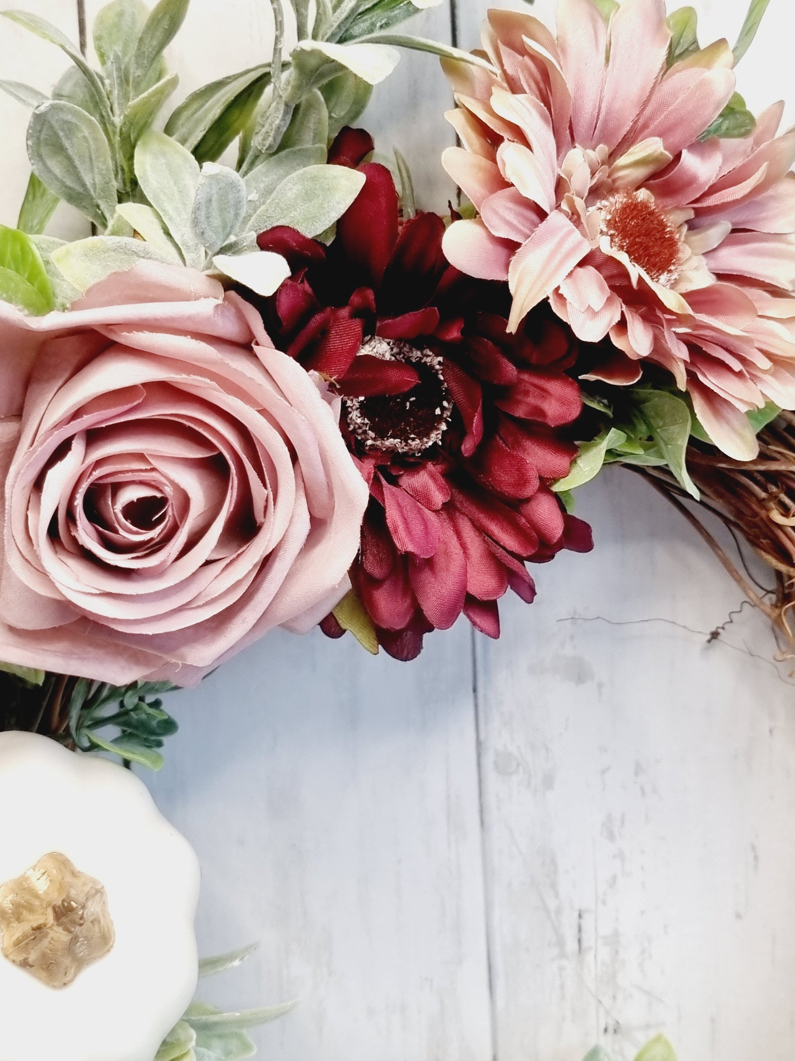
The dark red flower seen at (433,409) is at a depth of 9.8 inches.
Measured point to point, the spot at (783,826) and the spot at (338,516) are 6.2 inches apart.
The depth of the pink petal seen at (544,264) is 9.0 inches.
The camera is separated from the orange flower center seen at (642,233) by 9.7 inches.
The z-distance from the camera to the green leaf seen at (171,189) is 8.8 inches.
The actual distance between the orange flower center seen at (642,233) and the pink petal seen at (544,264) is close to 1.2 inches.
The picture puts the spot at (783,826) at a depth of 12.1 inches.
